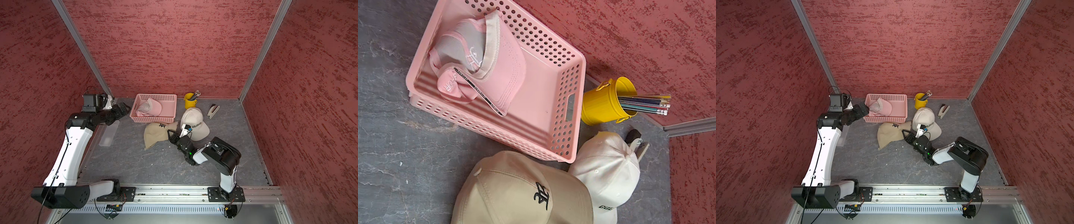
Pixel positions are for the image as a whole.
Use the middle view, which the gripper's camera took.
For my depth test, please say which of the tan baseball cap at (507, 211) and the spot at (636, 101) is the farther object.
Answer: spot at (636, 101)
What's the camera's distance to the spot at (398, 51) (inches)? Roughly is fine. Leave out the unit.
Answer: 14
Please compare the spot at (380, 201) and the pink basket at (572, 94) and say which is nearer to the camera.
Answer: spot at (380, 201)
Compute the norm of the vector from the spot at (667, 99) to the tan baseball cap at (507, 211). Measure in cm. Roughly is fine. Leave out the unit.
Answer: 43
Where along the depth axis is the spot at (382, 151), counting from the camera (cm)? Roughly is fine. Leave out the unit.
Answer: 30
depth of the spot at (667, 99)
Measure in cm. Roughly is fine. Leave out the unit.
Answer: 53
